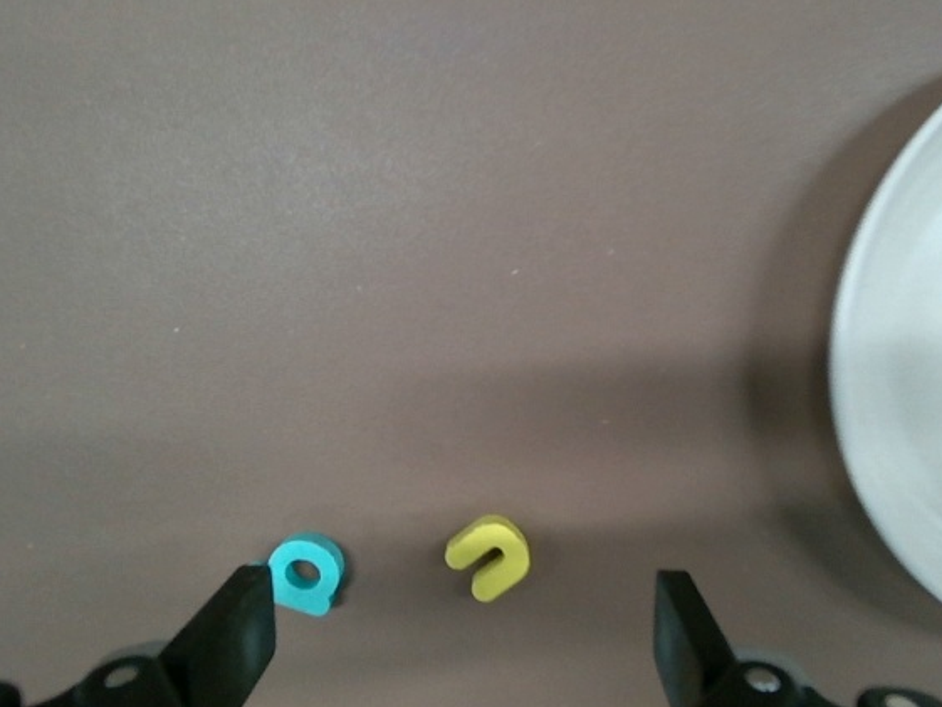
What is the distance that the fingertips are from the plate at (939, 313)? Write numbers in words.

one hundred sixty-nine millimetres

